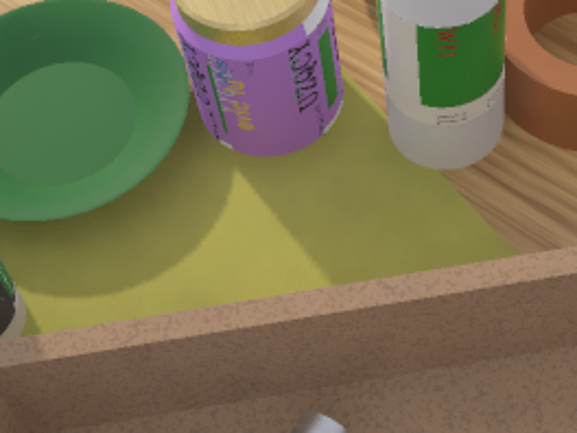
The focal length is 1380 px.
Input: Taking depth into account, what's the distance between the plate at (55,108) and pixel (175,333)?
Options: 10 centimetres | 21 centimetres | 43 centimetres | 92 centimetres
Output: 21 centimetres
Input: Does the camera see pixel (175,333) from a shorter distance than pixel (285,217)?
Options: Yes | No
Output: Yes
Input: Estimate how far from the lens the plate at (55,108) is.
Options: 46 centimetres | 75 centimetres | 121 centimetres
Output: 75 centimetres
Input: What is the distance between the camera and pixel (324,407)?
Options: 246 centimetres | 64 centimetres | 126 centimetres
Output: 64 centimetres
Input: depth check: pixel (68,12) vs pixel (479,375), which is farther
Options: pixel (479,375) | pixel (68,12)
Output: pixel (68,12)
Input: Need to know if pixel (25,62) is further from the camera than pixel (501,410).
Options: Yes | No
Output: Yes
Input: If you stretched a string from pixel (479,375) straight to pixel (68,12), how long would it be?
Options: 31 centimetres | 46 centimetres | 20 centimetres
Output: 31 centimetres
